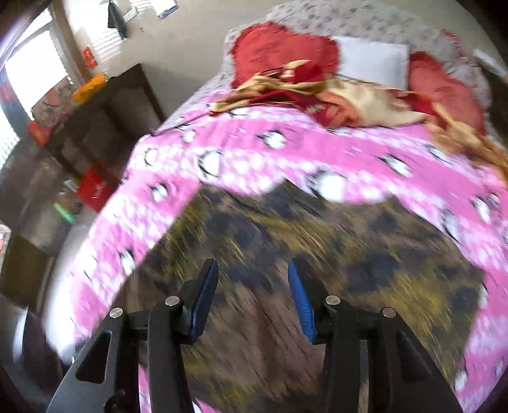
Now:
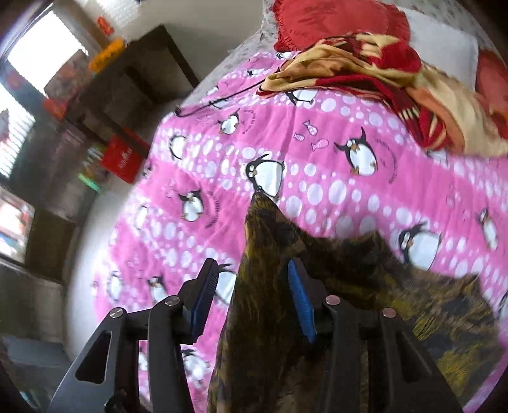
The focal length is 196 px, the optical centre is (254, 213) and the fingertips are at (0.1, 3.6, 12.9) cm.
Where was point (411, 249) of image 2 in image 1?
[320, 187]
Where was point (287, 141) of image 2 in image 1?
[225, 139]
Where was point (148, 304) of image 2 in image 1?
[117, 275]
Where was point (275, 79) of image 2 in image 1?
[220, 103]
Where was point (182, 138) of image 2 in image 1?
[154, 150]
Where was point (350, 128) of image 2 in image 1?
[267, 125]
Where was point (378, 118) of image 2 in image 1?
[290, 116]
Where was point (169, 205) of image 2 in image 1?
[142, 194]
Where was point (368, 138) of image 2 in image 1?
[281, 128]
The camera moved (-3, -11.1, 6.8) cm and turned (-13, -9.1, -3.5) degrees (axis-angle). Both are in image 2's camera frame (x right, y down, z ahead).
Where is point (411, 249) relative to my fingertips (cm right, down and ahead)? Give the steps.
In image 1: (320, 187)
Lens distortion: too large to triangulate
Depth by eye ≈ 14.1 cm
Right of the camera ≈ 15.2 cm
Down from the camera ≈ 3.5 cm
Offset = (right, down, depth) - fingertips = (15.2, 3.5, 14.1) - (0.1, 3.6, 12.9) = (15.1, -0.1, 1.2) cm
Between the fingers? no
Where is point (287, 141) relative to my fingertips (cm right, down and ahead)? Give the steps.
In image 1: (225, 139)
Lens distortion: small
Without the rotation = (225, 139) rotated by (13, 9.1, 3.5) degrees = (261, 82)
Shift in y = 82 - 141 = -59 px
Pixels from centre = 82 - 213 = -131 px
Depth = (focal length × move down - pixels from centre × move ahead) / shift = (196 × (-11.1) - (-131) × 6.8) / (-59) = (-2175.6 - (-890.8)) / (-59) = -1284.8 / (-59) = 21.8 cm
Right of the camera ≈ 3.9 cm
Down from the camera ≈ -8.5 cm
Offset = (right, down, depth) - fingertips = (3.9, -8.5, 21.8) - (0.1, 3.6, 12.9) = (3.8, -12.1, 8.9) cm
Between the fingers? no
